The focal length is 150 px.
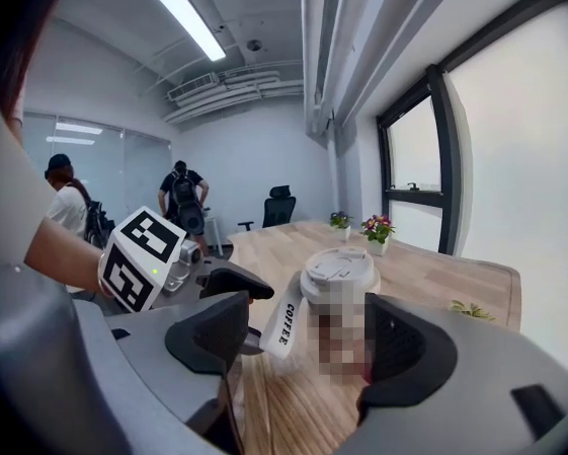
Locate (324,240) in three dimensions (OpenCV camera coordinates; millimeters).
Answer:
(211, 70, 778)

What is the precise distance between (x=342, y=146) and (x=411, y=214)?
154.3 centimetres

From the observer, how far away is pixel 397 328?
0.05 metres

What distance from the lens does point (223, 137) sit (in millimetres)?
2692

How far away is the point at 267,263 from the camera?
0.61m

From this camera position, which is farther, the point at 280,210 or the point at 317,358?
the point at 280,210

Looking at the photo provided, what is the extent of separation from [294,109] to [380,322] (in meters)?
3.24

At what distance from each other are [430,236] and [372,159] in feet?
3.36

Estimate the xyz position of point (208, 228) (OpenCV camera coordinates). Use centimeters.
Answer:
(-158.8, 3.0, 308.0)

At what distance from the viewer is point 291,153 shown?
2.61m

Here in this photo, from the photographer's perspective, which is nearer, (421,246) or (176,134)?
(421,246)

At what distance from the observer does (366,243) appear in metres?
0.65

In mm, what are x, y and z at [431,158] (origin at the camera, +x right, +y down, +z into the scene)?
(1057, -499, 740)

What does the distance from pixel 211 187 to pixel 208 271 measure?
10.476 ft

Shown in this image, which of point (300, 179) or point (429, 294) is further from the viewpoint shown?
point (300, 179)

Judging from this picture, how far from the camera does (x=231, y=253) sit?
2889 millimetres

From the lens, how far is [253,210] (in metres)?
2.93

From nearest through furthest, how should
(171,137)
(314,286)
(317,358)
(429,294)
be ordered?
(314,286)
(317,358)
(429,294)
(171,137)

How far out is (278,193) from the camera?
225.0cm

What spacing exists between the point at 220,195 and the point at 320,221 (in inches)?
94.56

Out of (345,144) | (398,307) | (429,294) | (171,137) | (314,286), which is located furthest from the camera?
(171,137)

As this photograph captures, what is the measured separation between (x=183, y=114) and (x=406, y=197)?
3.89 meters

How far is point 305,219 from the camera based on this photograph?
285.2 cm
